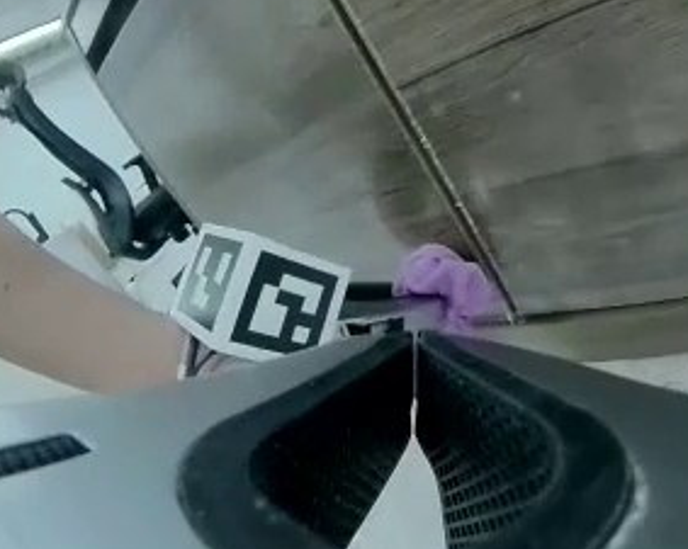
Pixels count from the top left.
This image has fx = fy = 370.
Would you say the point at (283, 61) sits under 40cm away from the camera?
yep
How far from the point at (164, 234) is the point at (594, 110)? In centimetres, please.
around 136.6cm
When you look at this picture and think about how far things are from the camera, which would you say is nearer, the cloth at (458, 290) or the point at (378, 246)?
the cloth at (458, 290)
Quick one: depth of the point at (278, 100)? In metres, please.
around 0.281m
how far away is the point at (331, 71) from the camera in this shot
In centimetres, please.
around 23.7cm
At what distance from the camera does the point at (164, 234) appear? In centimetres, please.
around 128.7cm
